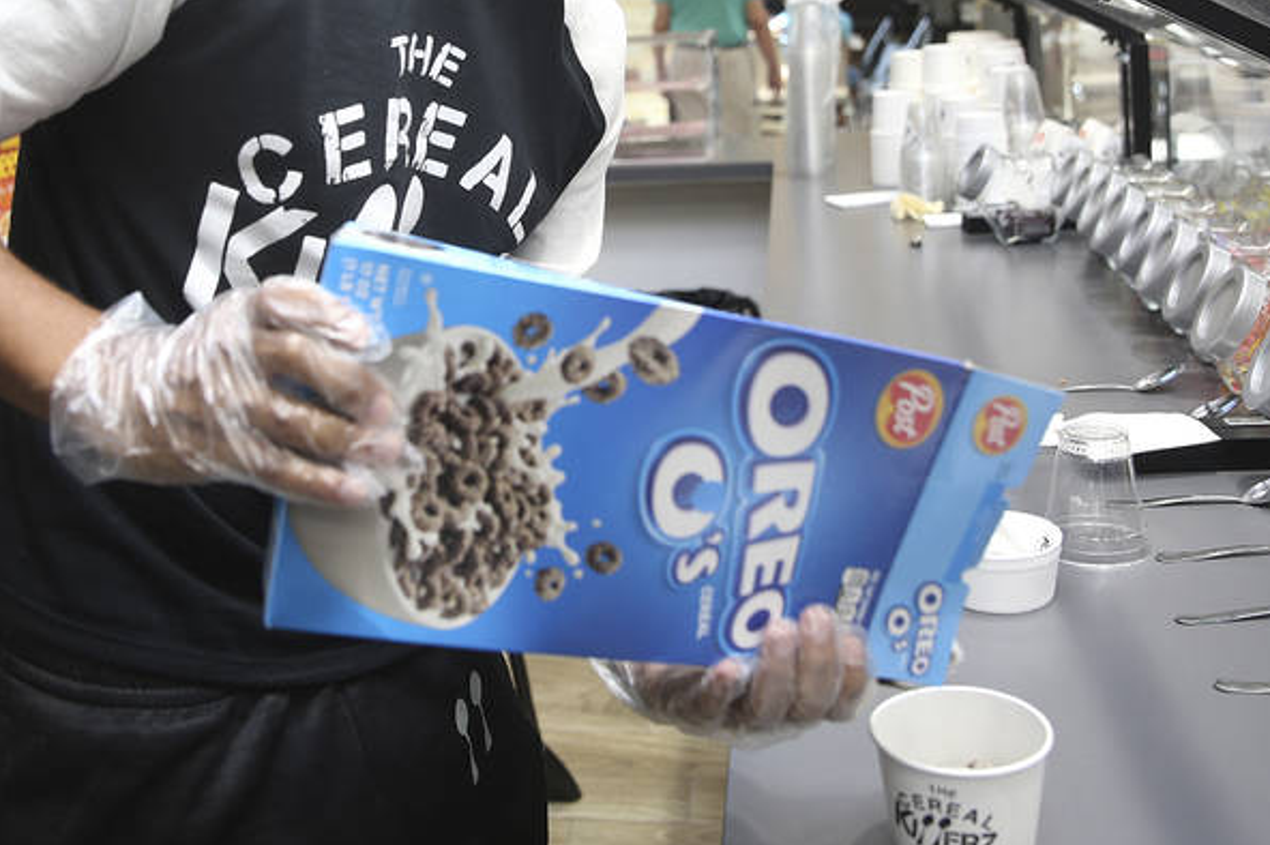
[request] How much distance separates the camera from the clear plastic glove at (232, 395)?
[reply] 77.8 centimetres
